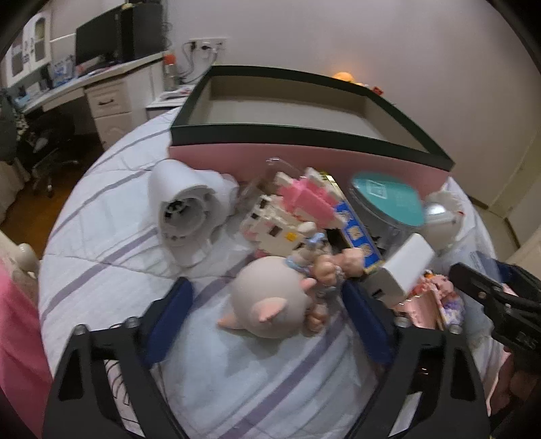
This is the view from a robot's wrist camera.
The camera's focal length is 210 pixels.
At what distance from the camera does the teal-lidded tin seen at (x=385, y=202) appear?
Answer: 13.4 centimeters
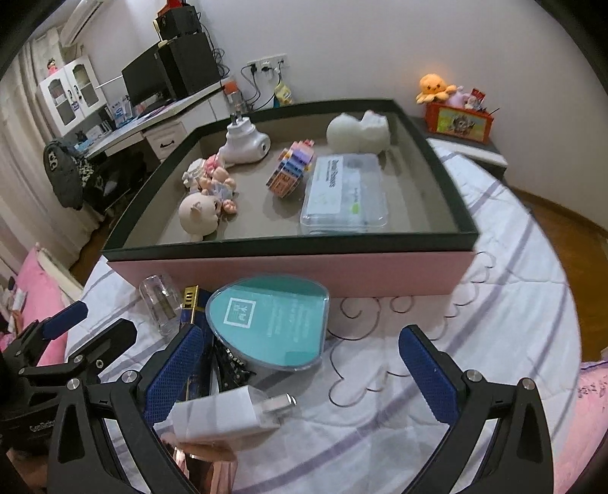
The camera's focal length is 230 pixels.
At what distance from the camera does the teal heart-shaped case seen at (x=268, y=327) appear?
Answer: 11.8 centimeters
